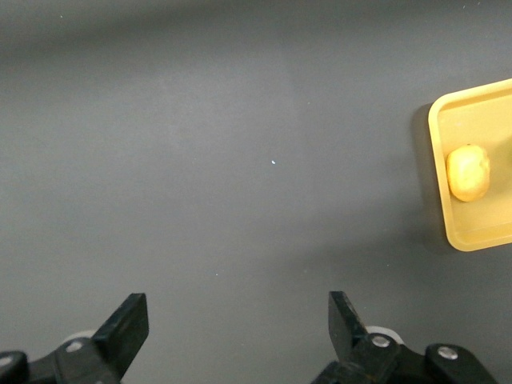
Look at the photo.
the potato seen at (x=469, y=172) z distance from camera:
478 millimetres
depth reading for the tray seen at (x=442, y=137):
515 millimetres
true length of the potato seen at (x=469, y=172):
89 millimetres
